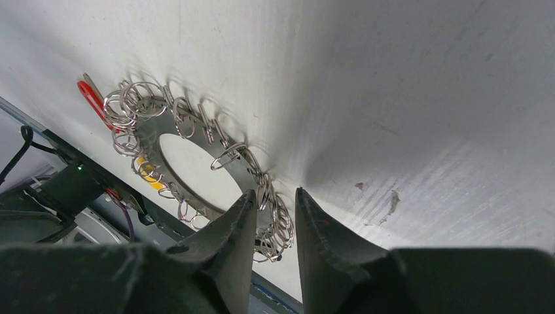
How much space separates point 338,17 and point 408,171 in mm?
63

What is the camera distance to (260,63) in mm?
113

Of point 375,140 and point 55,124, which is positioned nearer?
point 375,140

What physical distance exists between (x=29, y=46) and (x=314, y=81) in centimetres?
26.7

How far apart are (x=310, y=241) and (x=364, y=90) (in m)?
0.054

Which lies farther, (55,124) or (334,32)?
(55,124)

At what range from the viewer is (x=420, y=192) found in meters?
0.114

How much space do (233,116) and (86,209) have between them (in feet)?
2.451

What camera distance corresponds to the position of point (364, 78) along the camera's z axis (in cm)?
9.4

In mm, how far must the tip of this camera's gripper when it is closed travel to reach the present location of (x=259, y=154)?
24

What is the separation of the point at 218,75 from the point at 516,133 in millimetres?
113

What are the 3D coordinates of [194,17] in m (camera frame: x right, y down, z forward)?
(-0.034, -0.058, 0.115)

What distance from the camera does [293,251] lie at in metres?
0.226

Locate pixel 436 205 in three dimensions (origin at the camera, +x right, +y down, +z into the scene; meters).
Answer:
(0.064, 0.019, 0.114)

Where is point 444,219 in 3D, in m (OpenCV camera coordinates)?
(0.069, 0.025, 0.117)

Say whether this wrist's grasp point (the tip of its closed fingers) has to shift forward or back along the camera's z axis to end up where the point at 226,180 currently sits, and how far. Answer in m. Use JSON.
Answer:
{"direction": "forward", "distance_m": 0.052}

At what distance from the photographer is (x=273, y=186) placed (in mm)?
173

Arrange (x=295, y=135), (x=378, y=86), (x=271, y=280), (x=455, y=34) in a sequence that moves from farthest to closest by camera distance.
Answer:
(x=271, y=280)
(x=295, y=135)
(x=378, y=86)
(x=455, y=34)

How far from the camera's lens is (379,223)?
0.142 metres

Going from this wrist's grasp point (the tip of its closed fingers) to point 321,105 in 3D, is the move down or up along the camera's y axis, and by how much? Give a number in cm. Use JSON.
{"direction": "up", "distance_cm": 3.9}

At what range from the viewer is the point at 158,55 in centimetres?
14.6

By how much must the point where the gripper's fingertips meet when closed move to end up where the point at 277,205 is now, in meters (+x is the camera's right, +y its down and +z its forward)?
(0.001, 0.011, 0.032)

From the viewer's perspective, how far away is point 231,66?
0.123 metres

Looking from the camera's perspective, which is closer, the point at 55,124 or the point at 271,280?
the point at 271,280

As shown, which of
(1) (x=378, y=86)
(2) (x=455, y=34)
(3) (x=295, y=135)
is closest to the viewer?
(2) (x=455, y=34)

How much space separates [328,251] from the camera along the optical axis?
0.223 feet

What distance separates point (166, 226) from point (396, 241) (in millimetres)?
362
